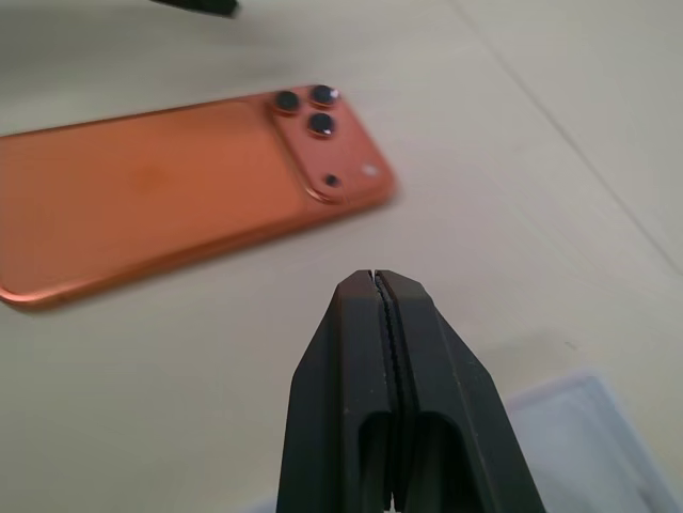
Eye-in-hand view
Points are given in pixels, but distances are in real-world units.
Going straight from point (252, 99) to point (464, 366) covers 8.4 in.
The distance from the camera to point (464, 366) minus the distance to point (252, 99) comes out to -6.8 in.
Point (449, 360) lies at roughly 2.6 in from the camera.
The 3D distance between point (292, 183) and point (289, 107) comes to 2.0 in.
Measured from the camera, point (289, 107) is 9.4 in away.
